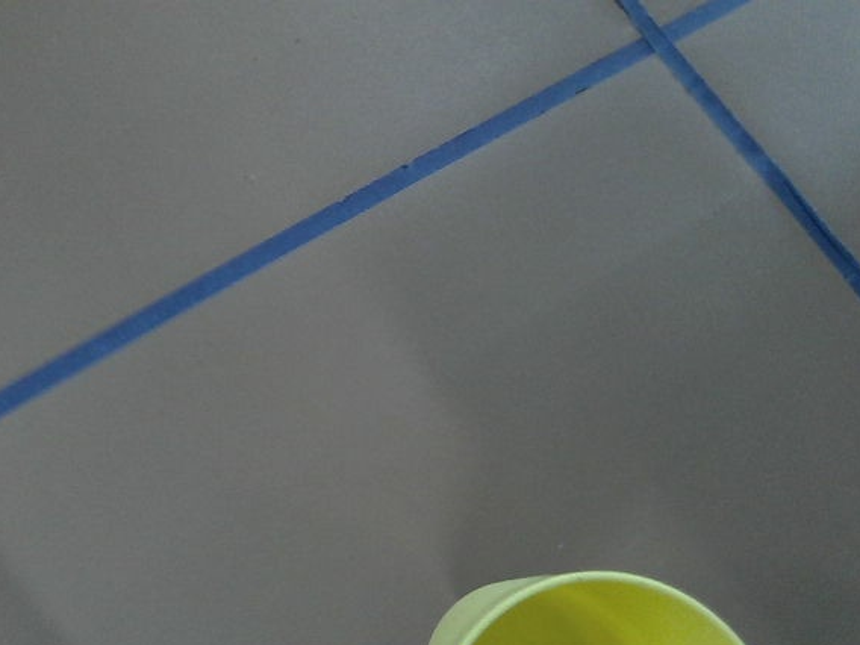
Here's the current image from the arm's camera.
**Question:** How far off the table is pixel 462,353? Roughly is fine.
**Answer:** 0 cm

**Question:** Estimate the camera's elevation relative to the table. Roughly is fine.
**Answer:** 27 cm

